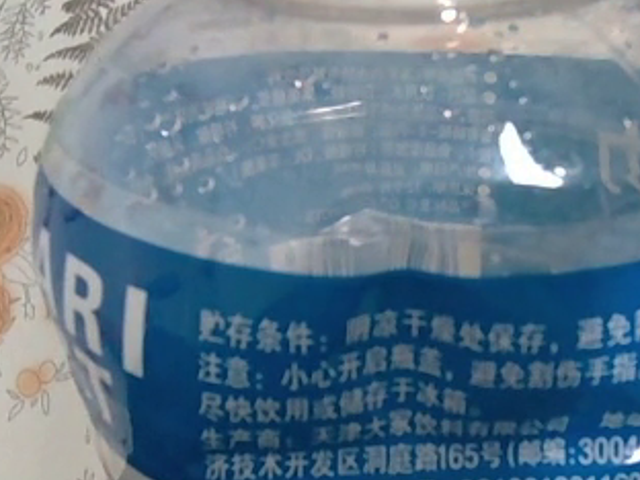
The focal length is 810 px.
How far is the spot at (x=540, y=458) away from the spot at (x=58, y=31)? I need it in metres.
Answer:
0.411m.
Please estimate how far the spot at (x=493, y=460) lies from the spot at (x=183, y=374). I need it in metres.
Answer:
0.023m.
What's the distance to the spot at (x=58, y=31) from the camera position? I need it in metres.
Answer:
0.424m.
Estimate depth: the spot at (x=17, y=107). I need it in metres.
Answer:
0.417m.
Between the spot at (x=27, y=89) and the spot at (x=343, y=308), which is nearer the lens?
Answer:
The spot at (x=343, y=308).
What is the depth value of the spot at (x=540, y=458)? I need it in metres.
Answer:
0.055m.
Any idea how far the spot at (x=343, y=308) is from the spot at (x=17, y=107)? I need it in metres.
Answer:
0.396m.
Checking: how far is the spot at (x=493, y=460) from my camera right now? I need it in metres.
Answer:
0.055m.
